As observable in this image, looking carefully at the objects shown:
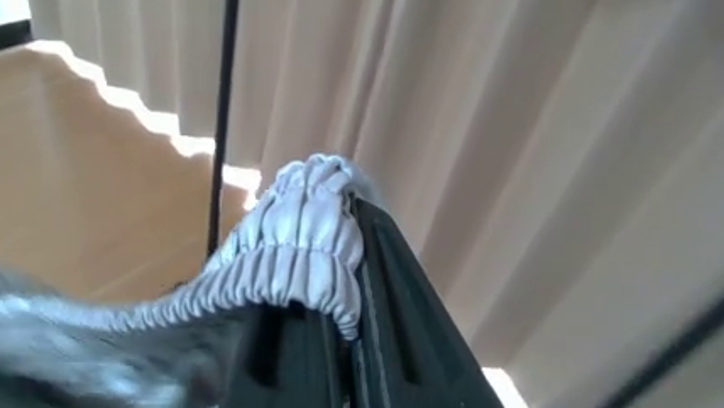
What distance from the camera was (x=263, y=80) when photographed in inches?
47.20

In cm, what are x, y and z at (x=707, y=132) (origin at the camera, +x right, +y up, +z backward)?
(44.1, 8.9, -76.8)

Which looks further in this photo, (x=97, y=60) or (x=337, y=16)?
(x=97, y=60)

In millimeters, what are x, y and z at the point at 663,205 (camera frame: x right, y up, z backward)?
(431, -4, -849)

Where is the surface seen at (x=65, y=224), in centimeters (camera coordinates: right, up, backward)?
(-69.7, -4.6, -121.7)

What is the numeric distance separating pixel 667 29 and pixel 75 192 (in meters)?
1.225

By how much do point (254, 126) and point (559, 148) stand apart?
0.687m

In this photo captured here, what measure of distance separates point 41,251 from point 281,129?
608 mm

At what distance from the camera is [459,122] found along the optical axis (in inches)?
38.44

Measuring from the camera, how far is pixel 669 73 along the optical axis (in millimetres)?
761

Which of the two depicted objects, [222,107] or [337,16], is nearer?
[337,16]

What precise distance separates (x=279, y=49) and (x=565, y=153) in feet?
1.921

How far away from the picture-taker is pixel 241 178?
4.623 ft

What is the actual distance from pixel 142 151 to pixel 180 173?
0.131 metres

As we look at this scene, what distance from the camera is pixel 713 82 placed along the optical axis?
0.737m

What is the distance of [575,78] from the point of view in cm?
82.9

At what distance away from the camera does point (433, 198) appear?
3.608ft

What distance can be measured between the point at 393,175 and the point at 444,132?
15.6 cm

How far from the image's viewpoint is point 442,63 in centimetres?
93.3

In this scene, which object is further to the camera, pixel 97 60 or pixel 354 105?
pixel 97 60

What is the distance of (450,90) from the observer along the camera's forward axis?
0.952 m
